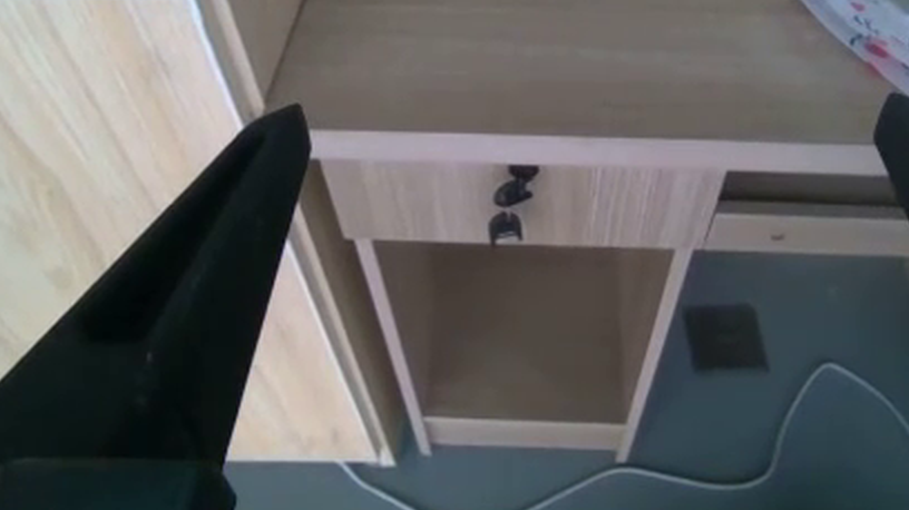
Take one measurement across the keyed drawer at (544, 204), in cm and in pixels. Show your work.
Physical size ≈ 28.6 cm
Endpoints: (332, 199), (712, 209)
Apparent size = √((712 - 332)² + (209 - 199)²) = 380 px
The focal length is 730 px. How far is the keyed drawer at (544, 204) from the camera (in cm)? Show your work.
Distance from the camera = focal length · physical size / apparent size = 730 · 28.6 / 380 = 54.9 cm
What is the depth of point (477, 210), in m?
0.546
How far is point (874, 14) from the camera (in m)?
0.483
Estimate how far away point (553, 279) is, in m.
1.043
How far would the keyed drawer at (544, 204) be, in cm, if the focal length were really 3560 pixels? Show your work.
Distance from the camera = focal length · physical size / apparent size = 3560 · 28.6 / 380 = 267.9 cm
